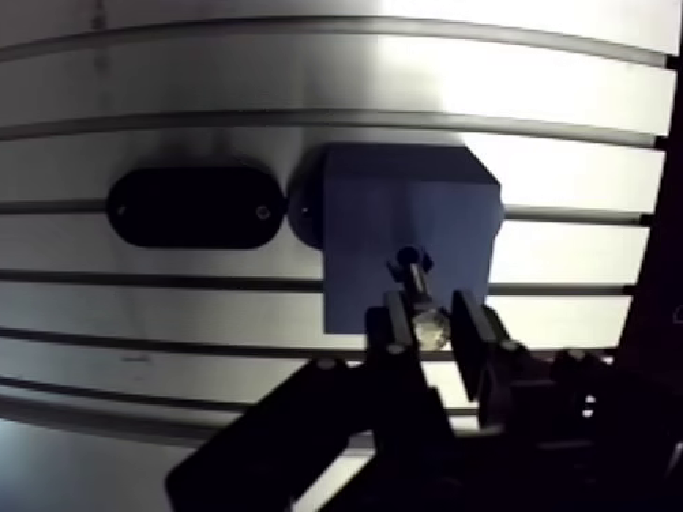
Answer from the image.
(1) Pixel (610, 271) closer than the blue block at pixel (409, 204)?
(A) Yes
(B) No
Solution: (B) No
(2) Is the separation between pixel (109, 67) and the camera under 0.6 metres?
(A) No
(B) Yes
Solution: (B) Yes
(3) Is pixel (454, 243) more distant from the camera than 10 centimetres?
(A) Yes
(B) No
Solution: (A) Yes
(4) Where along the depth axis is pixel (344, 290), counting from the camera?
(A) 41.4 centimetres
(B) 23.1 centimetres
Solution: (B) 23.1 centimetres
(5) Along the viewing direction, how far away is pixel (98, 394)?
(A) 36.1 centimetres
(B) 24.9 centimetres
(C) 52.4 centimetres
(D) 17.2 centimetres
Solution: (A) 36.1 centimetres
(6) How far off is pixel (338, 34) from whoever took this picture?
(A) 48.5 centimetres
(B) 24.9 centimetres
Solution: (B) 24.9 centimetres
